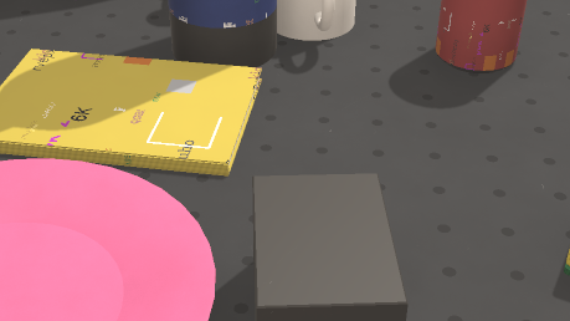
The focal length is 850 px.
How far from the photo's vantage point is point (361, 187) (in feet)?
1.506

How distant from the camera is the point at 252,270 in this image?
0.497 meters

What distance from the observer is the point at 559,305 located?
1.562ft

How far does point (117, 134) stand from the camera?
0.593 metres

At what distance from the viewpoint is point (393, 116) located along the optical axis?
63.5 centimetres

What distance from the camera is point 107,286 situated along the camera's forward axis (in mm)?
479

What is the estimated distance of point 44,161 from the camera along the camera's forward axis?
55.7 cm

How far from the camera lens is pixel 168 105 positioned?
2.052ft
